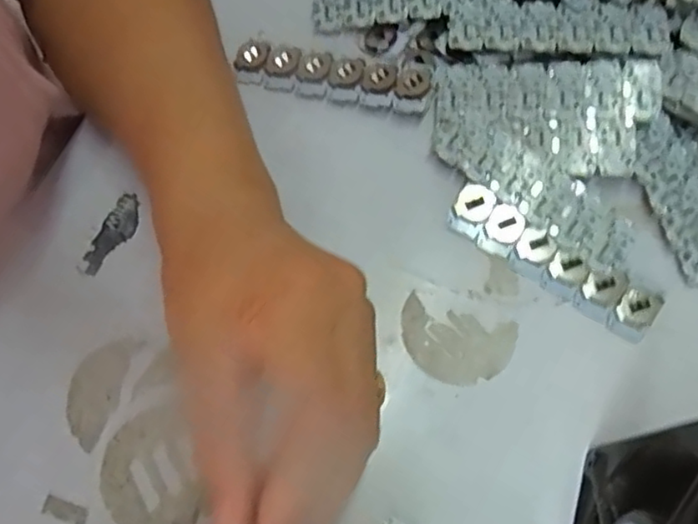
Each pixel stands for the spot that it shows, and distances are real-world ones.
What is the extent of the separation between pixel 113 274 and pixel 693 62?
308mm

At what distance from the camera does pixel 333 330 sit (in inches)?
8.20

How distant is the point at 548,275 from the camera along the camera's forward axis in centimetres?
32.1

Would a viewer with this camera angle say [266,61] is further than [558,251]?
Yes

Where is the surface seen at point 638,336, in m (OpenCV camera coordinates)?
(0.136, 0.035, 0.313)

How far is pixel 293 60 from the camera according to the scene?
36.1 cm

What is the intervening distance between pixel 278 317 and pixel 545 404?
6.11 inches

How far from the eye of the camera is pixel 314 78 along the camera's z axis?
356 millimetres

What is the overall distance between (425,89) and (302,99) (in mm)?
66

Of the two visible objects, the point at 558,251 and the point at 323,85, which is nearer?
the point at 558,251

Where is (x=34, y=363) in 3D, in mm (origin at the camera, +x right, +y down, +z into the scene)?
(-143, 46, 303)

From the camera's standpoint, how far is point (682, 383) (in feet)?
1.013

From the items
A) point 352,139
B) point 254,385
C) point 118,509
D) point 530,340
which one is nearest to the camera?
point 254,385

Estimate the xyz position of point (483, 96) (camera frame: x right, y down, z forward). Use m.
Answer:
(0.070, -0.086, 0.345)

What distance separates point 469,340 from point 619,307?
2.84 inches

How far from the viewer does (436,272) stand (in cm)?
32.8

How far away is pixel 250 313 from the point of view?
0.698ft

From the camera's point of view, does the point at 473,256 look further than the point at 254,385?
Yes

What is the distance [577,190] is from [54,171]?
0.263 metres

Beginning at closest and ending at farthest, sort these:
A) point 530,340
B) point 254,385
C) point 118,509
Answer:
1. point 254,385
2. point 118,509
3. point 530,340

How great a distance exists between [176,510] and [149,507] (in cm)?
1.1

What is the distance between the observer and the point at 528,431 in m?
0.299

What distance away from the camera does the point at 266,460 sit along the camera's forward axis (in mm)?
208
